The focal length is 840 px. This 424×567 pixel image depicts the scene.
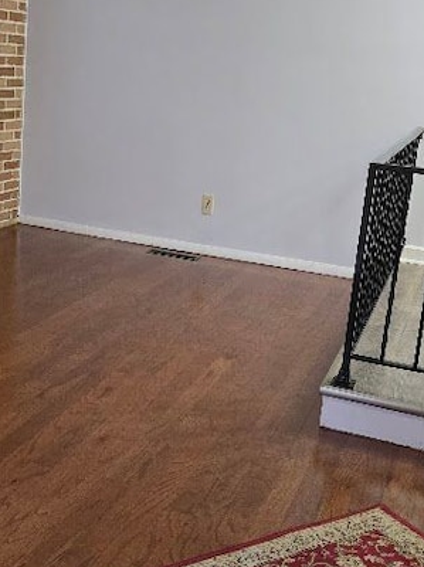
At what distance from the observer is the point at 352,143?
4.90 metres

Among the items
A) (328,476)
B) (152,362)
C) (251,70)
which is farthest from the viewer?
(251,70)

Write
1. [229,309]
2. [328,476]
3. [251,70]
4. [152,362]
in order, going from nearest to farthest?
[328,476], [152,362], [229,309], [251,70]

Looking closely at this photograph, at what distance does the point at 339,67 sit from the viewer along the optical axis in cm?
482

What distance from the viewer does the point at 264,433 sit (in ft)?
9.54

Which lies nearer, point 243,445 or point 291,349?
point 243,445

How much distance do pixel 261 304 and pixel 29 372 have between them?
151 centimetres

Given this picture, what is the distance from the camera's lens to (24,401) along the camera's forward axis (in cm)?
295

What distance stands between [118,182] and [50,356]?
2.26m

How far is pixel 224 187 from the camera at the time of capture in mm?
5195

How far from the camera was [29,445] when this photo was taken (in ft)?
8.71

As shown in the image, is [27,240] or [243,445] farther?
[27,240]

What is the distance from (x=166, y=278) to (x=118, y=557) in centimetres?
262

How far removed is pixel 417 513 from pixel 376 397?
498 mm

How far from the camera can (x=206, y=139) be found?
17.0 ft

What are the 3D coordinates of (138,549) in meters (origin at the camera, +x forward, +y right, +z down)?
(2.19, -0.19, 0.68)

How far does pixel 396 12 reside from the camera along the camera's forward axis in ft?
15.3

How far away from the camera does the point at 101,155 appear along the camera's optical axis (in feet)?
17.8

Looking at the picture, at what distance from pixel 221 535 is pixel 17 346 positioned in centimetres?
148

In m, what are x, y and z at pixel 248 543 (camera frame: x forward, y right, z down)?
(2.25, 0.09, 0.68)

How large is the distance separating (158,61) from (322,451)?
311 centimetres

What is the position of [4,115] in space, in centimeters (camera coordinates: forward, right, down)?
(537, -135, -109)

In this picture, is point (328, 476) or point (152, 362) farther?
point (152, 362)
